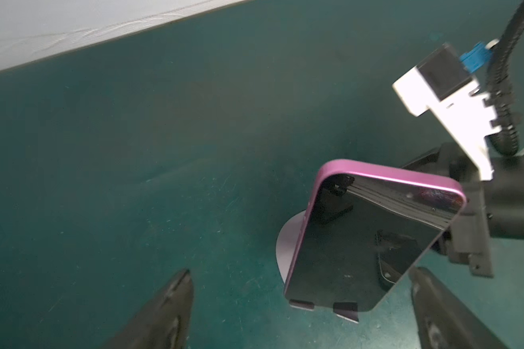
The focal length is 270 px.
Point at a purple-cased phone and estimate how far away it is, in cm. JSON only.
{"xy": [379, 186], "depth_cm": 12.2}
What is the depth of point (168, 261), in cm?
24.9
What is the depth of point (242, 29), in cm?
33.9
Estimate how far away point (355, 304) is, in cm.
19.0
